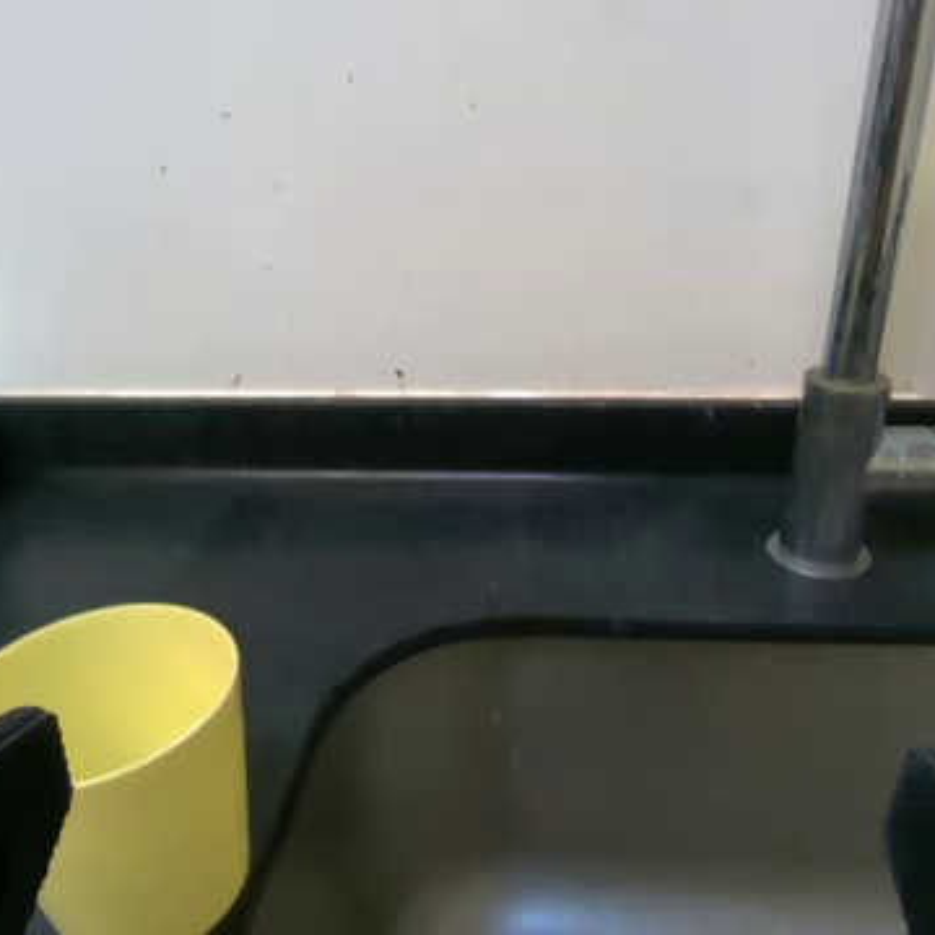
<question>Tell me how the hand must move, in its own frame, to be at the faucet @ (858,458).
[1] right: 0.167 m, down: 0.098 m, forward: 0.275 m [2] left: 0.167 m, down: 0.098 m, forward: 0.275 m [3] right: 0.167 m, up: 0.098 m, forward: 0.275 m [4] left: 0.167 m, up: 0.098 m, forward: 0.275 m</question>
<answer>1</answer>
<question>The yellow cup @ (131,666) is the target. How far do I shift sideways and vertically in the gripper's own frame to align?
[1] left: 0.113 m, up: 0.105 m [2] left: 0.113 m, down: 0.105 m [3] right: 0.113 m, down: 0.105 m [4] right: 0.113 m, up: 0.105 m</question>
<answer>2</answer>
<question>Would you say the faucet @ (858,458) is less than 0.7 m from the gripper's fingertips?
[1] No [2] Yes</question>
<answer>2</answer>
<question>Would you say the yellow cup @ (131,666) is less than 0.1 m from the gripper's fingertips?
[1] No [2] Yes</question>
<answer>1</answer>
